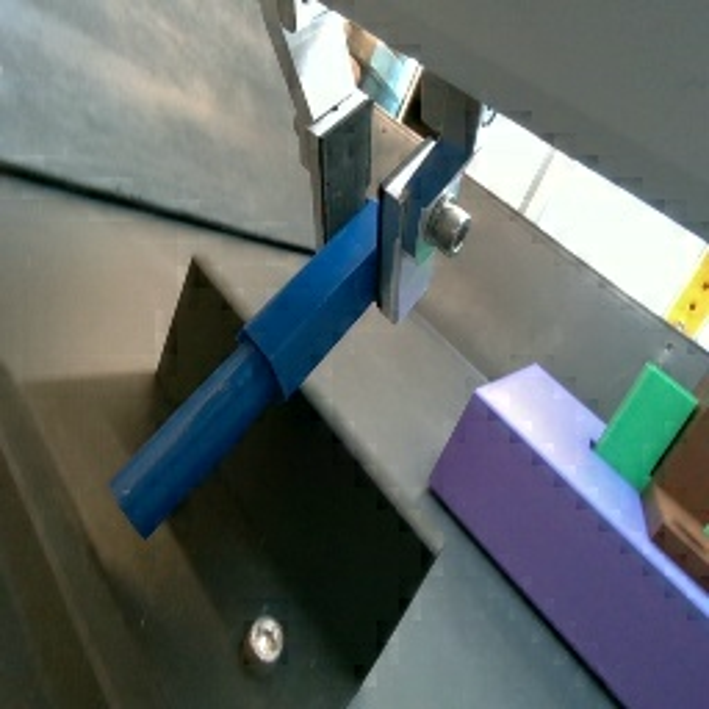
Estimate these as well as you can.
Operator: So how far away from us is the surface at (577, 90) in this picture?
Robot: 6.3 centimetres
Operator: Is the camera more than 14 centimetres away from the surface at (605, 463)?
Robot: Yes
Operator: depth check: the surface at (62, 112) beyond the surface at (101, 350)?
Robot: Yes
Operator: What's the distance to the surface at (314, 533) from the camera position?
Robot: 13.7 centimetres
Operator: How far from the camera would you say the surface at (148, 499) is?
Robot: 11.0 centimetres
